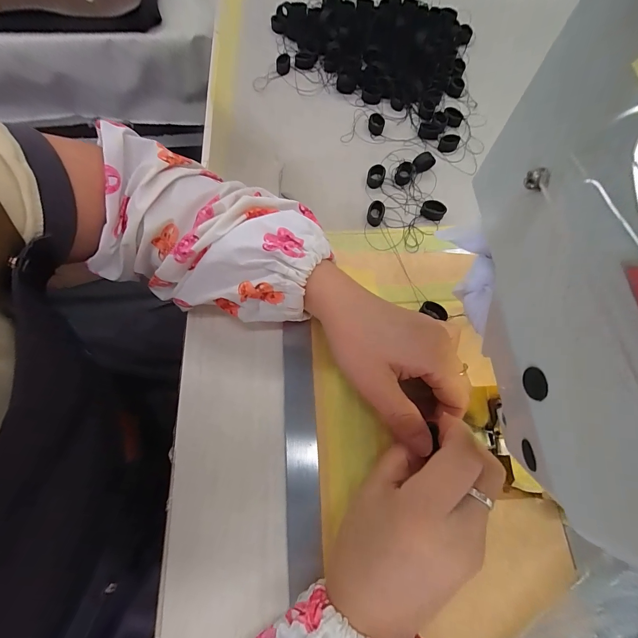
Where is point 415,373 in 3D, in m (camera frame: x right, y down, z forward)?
(0.058, 0.033, 0.196)

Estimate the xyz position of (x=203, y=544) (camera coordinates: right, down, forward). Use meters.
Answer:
(-0.073, 0.142, 0.205)

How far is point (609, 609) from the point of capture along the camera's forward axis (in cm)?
17.4

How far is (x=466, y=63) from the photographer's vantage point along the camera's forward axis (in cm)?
36.6

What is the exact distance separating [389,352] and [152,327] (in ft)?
1.16

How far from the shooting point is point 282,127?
33.2 cm

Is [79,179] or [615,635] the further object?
[79,179]

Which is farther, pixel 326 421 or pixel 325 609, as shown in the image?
pixel 326 421

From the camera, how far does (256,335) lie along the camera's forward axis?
25.9 cm

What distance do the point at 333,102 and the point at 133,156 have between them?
22.6 centimetres

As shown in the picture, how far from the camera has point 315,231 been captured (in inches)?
8.50

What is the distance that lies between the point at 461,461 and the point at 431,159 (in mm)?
270

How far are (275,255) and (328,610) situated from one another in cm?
18.8

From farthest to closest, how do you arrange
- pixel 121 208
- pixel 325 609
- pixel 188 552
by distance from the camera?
pixel 121 208 > pixel 188 552 > pixel 325 609

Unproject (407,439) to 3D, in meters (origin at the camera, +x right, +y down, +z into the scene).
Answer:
(0.053, 0.073, 0.196)

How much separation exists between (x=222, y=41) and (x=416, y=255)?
1.072 ft

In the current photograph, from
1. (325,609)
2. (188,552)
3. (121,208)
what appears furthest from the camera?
(121,208)

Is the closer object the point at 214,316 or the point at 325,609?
the point at 325,609

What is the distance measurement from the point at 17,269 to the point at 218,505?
191 millimetres

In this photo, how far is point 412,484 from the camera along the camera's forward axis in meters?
0.16

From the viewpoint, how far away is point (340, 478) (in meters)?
0.21

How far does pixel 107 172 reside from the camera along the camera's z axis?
0.21m

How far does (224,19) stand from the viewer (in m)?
0.37
